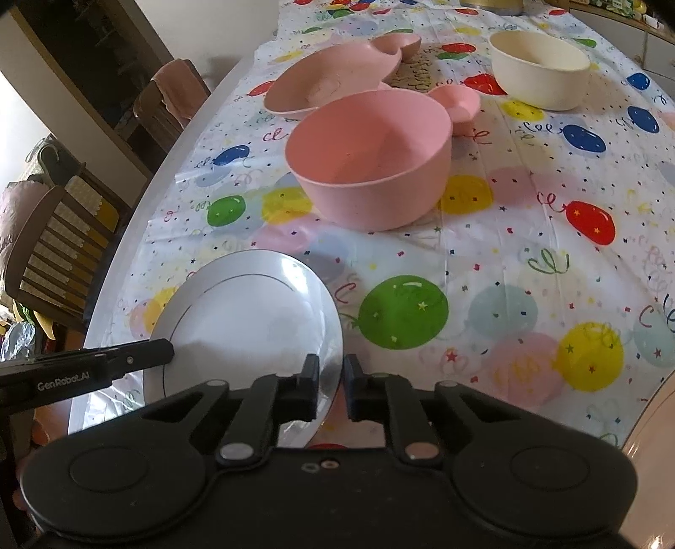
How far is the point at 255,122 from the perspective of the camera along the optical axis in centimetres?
34.3

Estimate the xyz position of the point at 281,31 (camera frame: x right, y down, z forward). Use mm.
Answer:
(-118, -603, 551)

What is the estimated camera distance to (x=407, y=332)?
0.557 ft

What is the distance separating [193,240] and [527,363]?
278mm

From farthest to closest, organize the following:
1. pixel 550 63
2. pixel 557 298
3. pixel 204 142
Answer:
pixel 204 142 → pixel 550 63 → pixel 557 298

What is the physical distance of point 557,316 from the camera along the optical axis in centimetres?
14.4

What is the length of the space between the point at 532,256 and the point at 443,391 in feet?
0.431

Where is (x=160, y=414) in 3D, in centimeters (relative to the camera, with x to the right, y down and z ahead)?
(-4.4, 3.3, 6.8)

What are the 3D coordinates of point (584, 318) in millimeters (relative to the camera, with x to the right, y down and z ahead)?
(145, 18, 137)

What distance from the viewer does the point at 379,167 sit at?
23.2 centimetres

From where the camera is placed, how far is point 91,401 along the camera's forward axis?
0.224m

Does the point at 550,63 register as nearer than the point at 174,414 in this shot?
No

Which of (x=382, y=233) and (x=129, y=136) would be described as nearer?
(x=382, y=233)

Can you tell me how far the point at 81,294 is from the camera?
3.051 feet

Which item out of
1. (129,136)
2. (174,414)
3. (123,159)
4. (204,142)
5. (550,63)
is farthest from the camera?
(129,136)

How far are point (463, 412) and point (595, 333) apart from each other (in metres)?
0.133

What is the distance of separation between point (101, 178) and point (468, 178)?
2.070 m

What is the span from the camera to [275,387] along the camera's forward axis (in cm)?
8.7

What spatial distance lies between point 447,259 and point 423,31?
434 mm

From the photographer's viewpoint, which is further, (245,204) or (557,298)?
(245,204)

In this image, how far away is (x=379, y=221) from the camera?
18.9 cm

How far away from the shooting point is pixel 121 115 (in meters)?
2.254

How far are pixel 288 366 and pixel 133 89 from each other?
3374 millimetres
